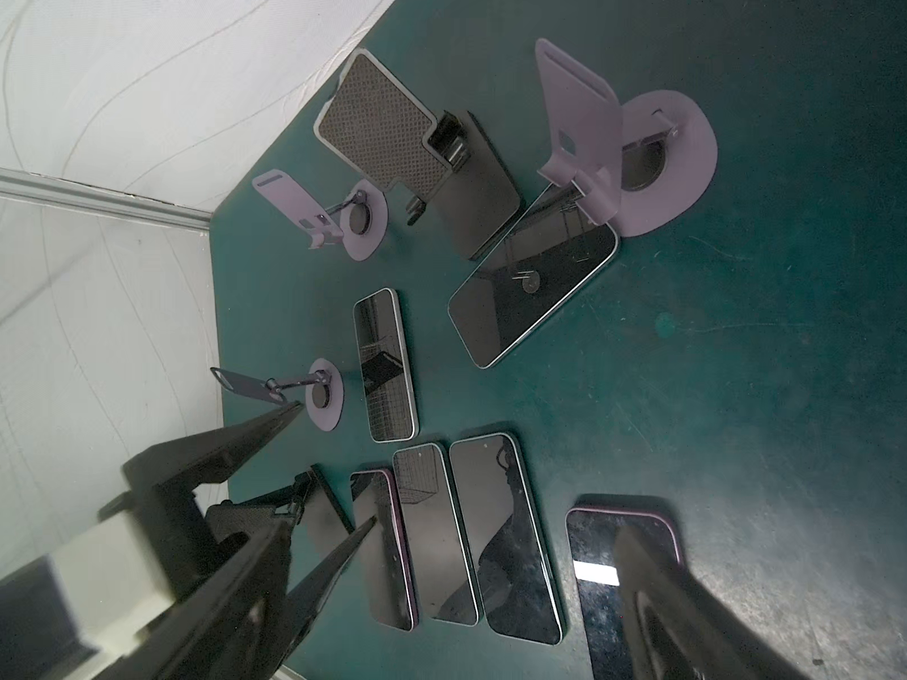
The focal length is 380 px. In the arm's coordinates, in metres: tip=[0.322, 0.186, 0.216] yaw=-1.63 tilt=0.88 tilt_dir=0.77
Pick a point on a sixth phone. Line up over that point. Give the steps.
Sixth phone: pixel (533, 282)
Going straight down, the gripper lands at: (657, 430)
Offset right in the image ≈ -0.081 m
Offset up in the image ≈ 0.099 m
Image right, in the arm's axes = (cos(yaw), sin(yaw)) = (cos(-1.63), sin(-1.63)) = (-0.059, -0.998)
Image up, in the arm's axes = (-sin(yaw), cos(yaw)) = (0.998, -0.059)
Move = offset right × image right + offset up × image up = -0.081 × (-0.059, -0.998) + 0.099 × (0.998, -0.059) = (0.104, 0.075) m
New position = tip + move = (0.322, 0.186) + (0.104, 0.075) = (0.426, 0.261) m
Distance to move = √(0.104² + 0.075²) = 0.128 m
Already lined up (within 0.02 m)? 0.128 ≥ 0.02, so no
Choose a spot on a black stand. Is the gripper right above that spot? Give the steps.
Black stand: pixel (383, 129)
Going straight down, the gripper lands at: (657, 430)
Offset right in the image ≈ -0.138 m
Offset up in the image ≈ 0.194 m
Image right, in the arm's axes = (cos(yaw), sin(yaw)) = (cos(-1.63), sin(-1.63)) = (-0.059, -0.998)
Image up, in the arm's axes = (-sin(yaw), cos(yaw)) = (0.998, -0.059)
Move = offset right × image right + offset up × image up = -0.138 × (-0.059, -0.998) + 0.194 × (0.998, -0.059) = (0.202, 0.126) m
New position = tip + move = (0.322, 0.186) + (0.202, 0.126) = (0.524, 0.312) m
Distance to move = √(0.202² + 0.126²) = 0.238 m
Lined up (within 0.02 m)? 0.238 ≥ 0.02, so no
